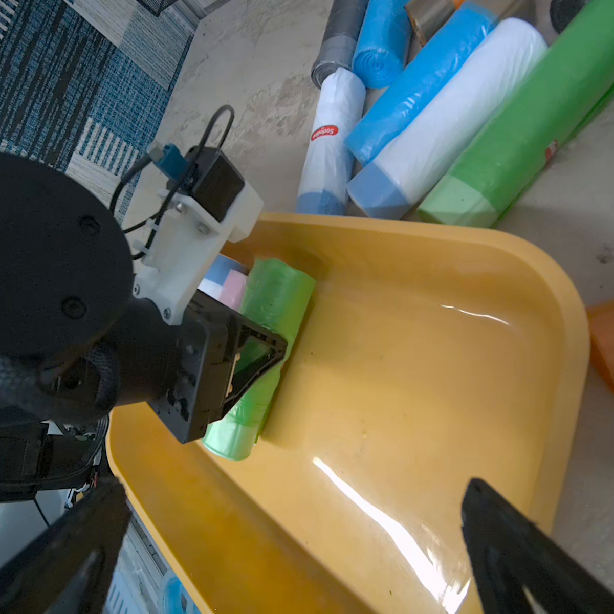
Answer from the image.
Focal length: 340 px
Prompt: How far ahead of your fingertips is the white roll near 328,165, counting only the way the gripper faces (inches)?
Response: 10.4 inches.

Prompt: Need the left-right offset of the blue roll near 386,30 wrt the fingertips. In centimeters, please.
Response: 8.2 centimeters right.

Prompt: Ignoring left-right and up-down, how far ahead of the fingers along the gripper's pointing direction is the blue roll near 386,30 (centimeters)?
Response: 32.0 centimeters.

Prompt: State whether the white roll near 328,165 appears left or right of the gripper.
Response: Right.

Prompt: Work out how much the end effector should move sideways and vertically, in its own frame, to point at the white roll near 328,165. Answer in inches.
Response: 1.1 inches right; 2.2 inches up.

